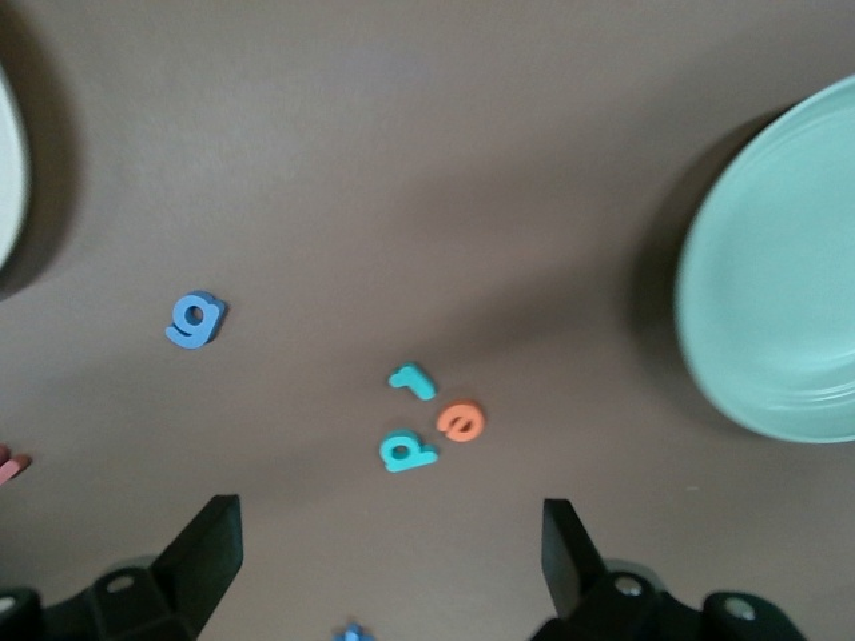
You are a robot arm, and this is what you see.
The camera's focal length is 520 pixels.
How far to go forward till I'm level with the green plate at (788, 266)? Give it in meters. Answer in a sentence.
The forward distance from the fingertips along the tool axis to the green plate at (788, 266) is 0.129 meters.
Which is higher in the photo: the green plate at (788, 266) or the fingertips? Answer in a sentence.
The green plate at (788, 266) is higher in the photo.
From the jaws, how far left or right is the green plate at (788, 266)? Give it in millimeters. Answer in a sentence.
Measured left/right from the fingertips, the green plate at (788, 266) sits 211 millimeters to the right.
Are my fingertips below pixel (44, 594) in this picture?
No.
